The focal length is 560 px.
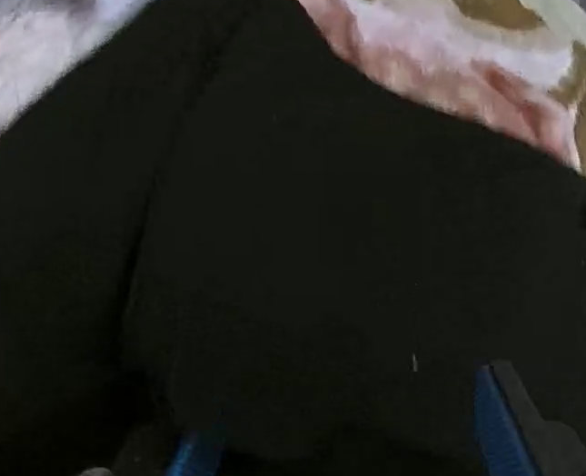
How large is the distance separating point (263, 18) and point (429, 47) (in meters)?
0.119

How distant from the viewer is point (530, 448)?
82 mm

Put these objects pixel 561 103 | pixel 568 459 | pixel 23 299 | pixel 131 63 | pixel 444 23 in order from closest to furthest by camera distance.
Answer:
pixel 568 459 < pixel 23 299 < pixel 131 63 < pixel 444 23 < pixel 561 103

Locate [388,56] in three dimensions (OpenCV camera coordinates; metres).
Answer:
(0.040, -0.078, 0.228)

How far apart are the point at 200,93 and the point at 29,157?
0.049m

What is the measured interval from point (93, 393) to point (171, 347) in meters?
0.019

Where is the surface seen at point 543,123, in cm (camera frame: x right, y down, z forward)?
(12.5, -5.7, 25.6)

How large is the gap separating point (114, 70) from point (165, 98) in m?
0.015

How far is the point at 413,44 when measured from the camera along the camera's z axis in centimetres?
24.2

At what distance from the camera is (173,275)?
0.119 metres

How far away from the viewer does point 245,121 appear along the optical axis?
0.471 ft

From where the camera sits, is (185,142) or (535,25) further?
(535,25)

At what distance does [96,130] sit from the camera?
11.6cm

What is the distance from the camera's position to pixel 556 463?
7.8cm

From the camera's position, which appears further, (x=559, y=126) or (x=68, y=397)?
(x=559, y=126)

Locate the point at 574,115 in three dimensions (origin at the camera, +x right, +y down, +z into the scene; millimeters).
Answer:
(170, -75, 303)

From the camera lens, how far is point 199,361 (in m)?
0.115

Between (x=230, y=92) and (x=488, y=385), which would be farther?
(x=230, y=92)

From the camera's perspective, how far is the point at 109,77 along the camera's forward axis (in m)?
0.120

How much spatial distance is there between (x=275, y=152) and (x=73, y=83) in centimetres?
5.6

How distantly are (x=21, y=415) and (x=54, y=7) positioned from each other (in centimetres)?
8.7

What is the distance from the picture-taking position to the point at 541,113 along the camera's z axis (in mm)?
264

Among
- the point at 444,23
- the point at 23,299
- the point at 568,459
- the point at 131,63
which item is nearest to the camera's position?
the point at 568,459
